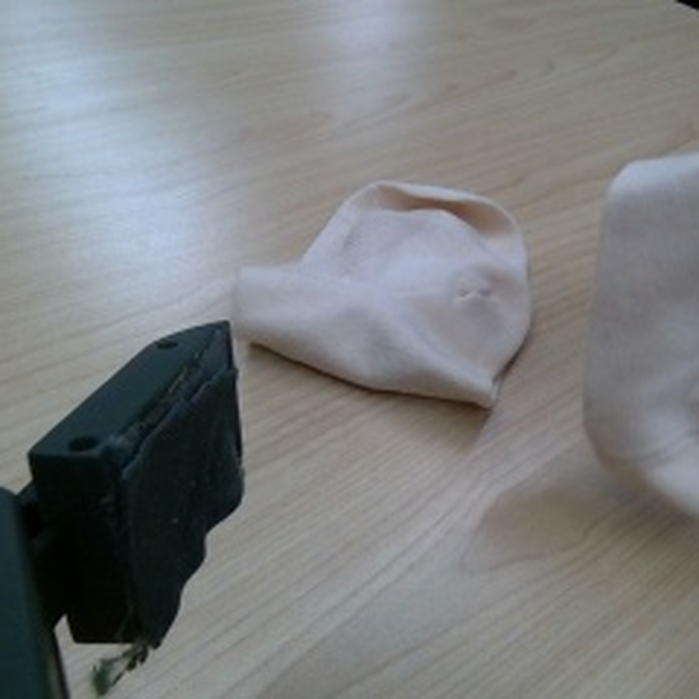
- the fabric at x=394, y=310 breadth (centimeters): 8.5
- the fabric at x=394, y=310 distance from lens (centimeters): 19.3
